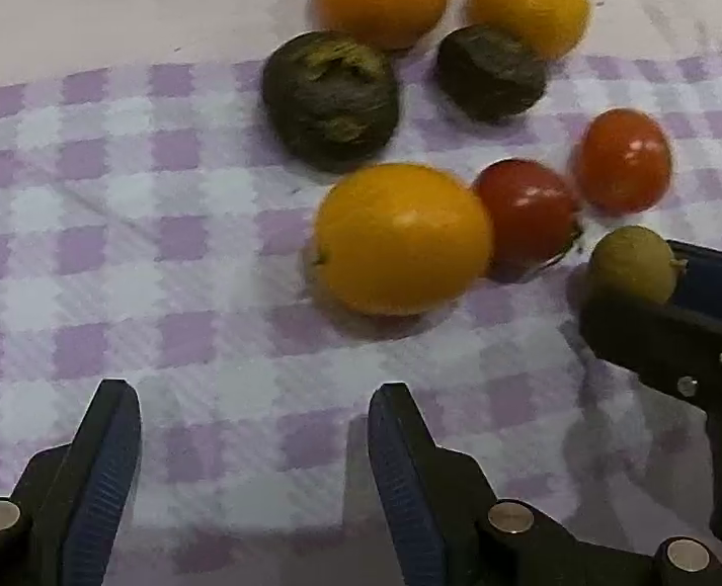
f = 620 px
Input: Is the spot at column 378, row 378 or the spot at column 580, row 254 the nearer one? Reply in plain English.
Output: Of the spot at column 580, row 254 and the spot at column 378, row 378, the one nearer the lens is the spot at column 378, row 378.
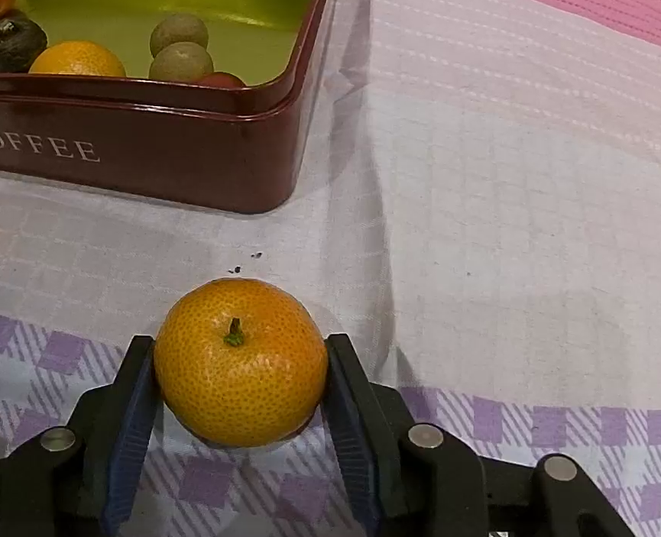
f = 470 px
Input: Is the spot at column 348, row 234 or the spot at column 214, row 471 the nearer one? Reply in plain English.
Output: Of the spot at column 214, row 471 and the spot at column 348, row 234, the one nearer the lens is the spot at column 214, row 471.
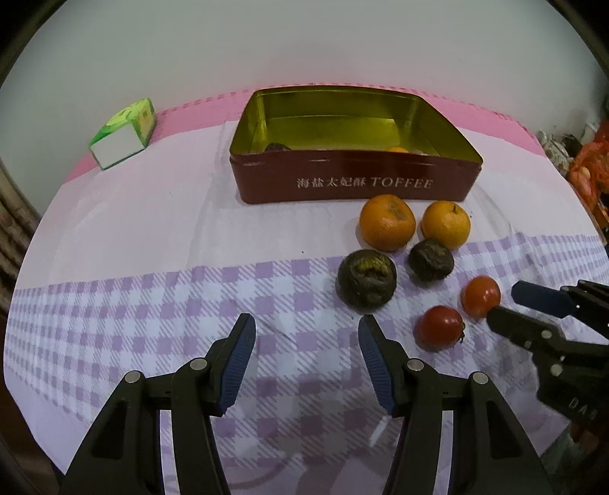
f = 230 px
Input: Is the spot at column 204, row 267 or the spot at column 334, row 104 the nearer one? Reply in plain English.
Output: Of the spot at column 334, row 104 and the spot at column 204, row 267, the one nearer the lens is the spot at column 204, row 267.
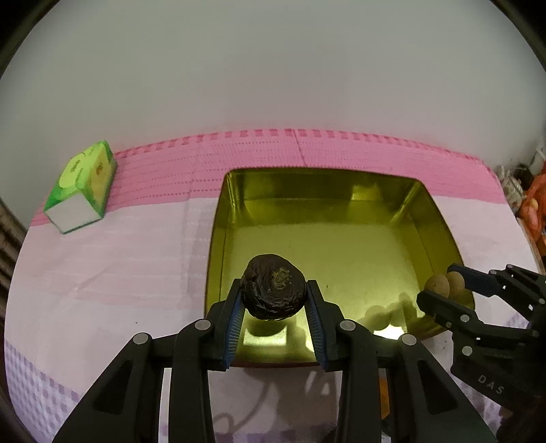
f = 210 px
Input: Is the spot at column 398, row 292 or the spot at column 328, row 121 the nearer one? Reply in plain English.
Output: Of the spot at column 328, row 121 and the spot at column 398, row 292, the one nearer the lens is the spot at column 398, row 292.
